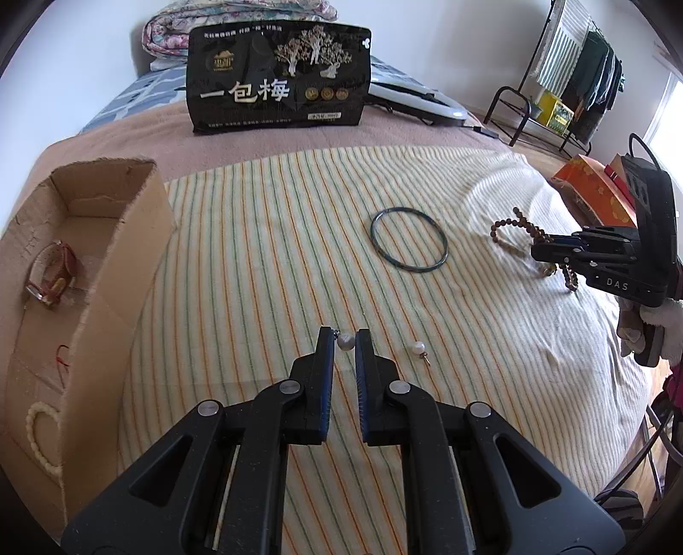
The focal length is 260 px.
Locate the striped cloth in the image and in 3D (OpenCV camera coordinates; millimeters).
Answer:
(264,255), at (-55, -10, 181)

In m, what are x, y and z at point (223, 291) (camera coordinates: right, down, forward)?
(-0.078, 0.015, 0.160)

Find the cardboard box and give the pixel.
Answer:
(106,265)

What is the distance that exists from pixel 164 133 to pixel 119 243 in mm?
277

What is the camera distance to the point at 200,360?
5.20 inches

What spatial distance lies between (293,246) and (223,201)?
8.1cm

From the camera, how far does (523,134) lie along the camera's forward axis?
5.473 ft

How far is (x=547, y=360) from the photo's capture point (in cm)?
16.7

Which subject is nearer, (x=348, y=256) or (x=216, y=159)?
(x=348, y=256)

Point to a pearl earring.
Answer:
(344, 342)

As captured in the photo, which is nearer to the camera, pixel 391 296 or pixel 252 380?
pixel 252 380

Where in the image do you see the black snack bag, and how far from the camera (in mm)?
(279,79), 255 mm

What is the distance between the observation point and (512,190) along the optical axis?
0.307 m

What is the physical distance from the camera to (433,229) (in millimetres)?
226

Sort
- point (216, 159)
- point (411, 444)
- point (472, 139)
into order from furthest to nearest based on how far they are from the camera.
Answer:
point (472, 139) > point (216, 159) > point (411, 444)

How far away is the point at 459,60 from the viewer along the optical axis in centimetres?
127.4

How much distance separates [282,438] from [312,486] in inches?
3.16

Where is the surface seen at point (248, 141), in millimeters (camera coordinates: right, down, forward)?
(-111, -150, 270)

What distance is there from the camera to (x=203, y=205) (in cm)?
20.0

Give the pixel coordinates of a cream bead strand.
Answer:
(41,431)

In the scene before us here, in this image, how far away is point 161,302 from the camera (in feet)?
0.479

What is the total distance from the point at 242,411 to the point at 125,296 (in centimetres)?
10.8

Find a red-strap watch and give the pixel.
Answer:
(51, 278)
